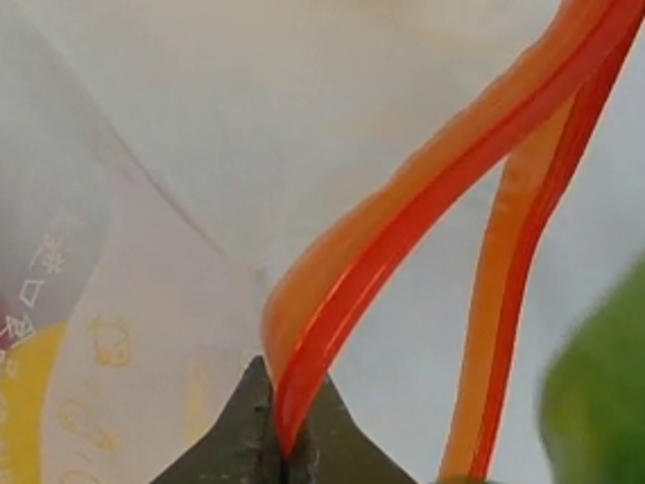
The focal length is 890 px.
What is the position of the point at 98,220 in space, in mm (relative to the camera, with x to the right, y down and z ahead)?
(-87, -8, 340)

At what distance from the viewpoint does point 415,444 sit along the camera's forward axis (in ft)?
1.201

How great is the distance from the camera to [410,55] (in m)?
0.395

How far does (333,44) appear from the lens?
379 mm

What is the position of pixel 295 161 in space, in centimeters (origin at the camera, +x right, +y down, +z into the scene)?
(-1.1, -3.3, 36.3)

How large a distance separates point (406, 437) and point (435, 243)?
0.276 ft

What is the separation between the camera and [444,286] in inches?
15.10

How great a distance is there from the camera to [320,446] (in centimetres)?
10.2

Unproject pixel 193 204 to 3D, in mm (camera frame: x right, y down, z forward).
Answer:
(-51, -15, 351)

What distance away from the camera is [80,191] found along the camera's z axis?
33.7 cm

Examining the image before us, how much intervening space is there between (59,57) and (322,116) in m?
0.108

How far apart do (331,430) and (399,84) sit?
29.8 cm

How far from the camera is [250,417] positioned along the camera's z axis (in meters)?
0.112

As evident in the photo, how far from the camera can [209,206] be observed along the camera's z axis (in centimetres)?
35.3

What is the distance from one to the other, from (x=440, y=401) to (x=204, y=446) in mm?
284

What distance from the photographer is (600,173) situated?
0.437m
